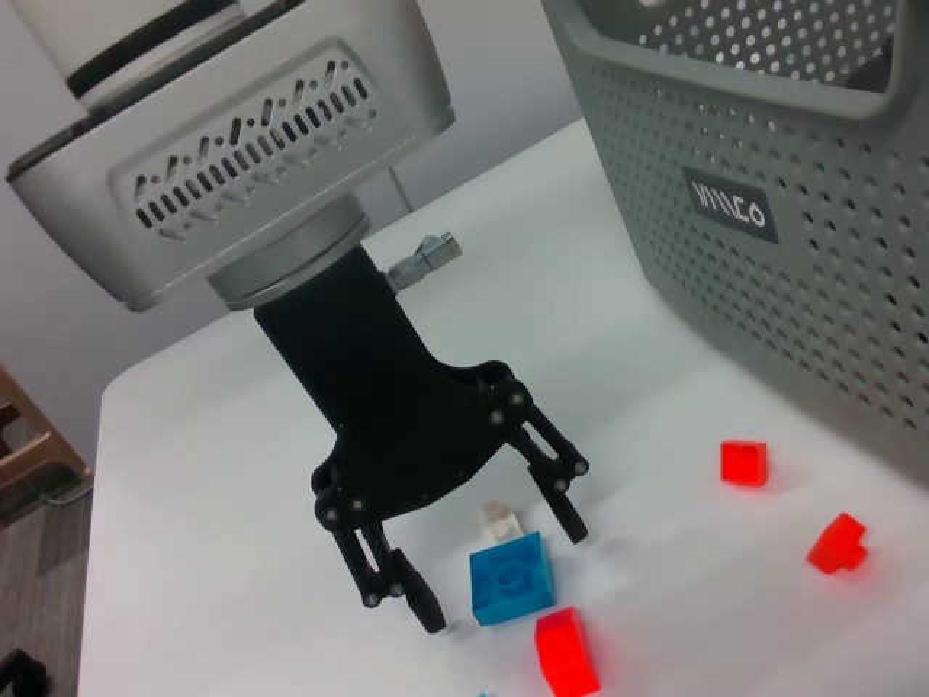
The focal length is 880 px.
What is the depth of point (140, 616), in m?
0.450
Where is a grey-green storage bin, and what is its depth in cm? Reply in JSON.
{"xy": [770, 182], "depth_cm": 29.1}
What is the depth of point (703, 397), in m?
0.408
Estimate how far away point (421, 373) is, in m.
0.298
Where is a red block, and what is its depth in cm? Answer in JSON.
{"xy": [566, 661], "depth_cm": 30.6}
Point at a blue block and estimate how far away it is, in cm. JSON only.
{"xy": [511, 574], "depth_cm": 35.2}
